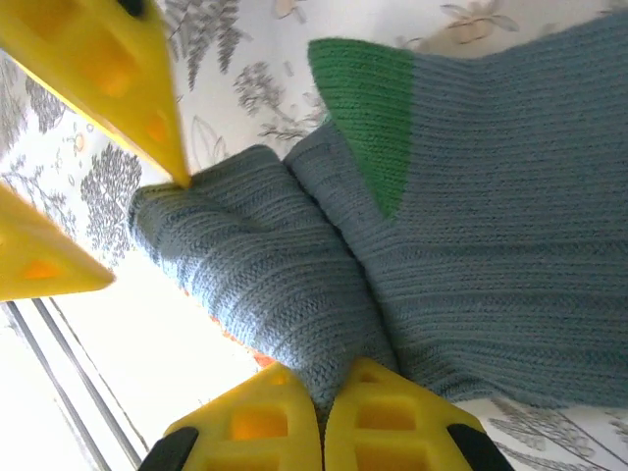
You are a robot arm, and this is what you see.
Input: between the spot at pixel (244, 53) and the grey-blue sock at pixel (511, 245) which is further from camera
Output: the spot at pixel (244, 53)
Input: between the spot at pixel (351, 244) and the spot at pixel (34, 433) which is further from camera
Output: the spot at pixel (34, 433)
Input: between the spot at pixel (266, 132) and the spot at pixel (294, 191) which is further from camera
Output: the spot at pixel (266, 132)
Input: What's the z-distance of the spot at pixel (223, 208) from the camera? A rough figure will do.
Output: 10 cm
